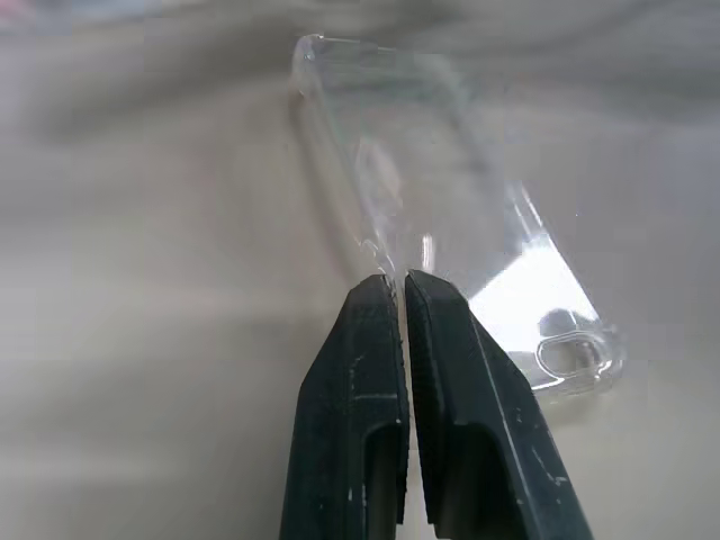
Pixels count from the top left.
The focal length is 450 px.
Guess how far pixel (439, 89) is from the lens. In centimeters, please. ~16.3 cm
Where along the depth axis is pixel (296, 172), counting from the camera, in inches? ~5.7 in
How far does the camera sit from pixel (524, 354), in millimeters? ~110 mm
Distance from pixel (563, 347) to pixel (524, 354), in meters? ~0.010 m
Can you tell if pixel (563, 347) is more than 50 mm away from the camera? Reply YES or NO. YES
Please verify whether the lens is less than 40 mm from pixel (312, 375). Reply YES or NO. NO
